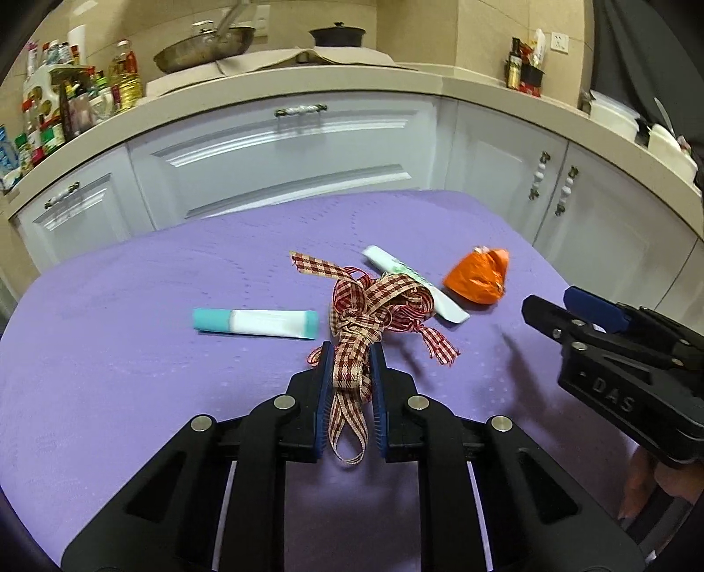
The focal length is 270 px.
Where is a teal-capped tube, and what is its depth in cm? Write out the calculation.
Pixel: (255, 324)
Endpoints: (255, 336), (256, 309)
Size in pixels = √((256 − 255)² + (336 − 309)²) = 27 px
True size ≈ 1.9 cm
Distance = focal length × true size / size in pixels = 270 × 1.9 / 27 = 19.0 cm
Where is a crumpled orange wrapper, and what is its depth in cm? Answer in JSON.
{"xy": [478, 282], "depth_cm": 17.5}
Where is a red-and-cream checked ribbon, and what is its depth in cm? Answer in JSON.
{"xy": [374, 304], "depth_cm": 13.5}
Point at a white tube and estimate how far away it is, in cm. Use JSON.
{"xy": [445, 306], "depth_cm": 18.5}
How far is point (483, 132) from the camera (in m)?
0.568
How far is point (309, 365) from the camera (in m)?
0.163
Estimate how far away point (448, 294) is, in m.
0.204
